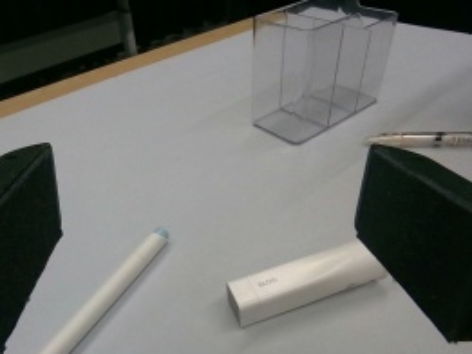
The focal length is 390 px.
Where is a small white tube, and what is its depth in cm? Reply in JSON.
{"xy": [333, 270], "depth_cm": 21.8}
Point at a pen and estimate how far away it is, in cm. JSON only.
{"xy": [411, 139], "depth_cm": 33.7}
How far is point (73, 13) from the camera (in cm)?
208.2
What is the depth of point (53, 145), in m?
0.40
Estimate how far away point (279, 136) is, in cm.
36.4
